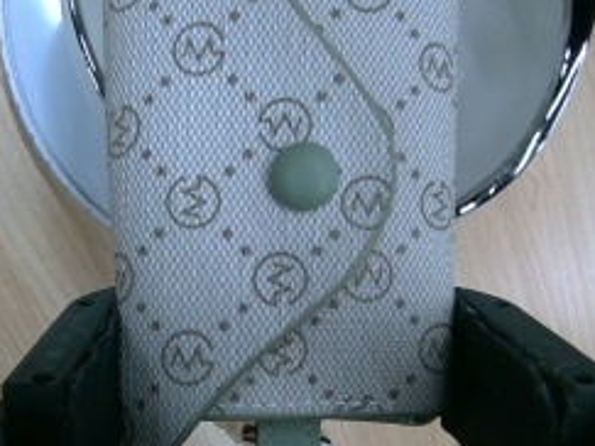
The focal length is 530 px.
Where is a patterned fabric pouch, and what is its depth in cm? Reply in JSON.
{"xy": [280, 204], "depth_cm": 8.0}
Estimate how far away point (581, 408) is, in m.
0.06
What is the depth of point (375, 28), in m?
0.08
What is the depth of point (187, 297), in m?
0.08
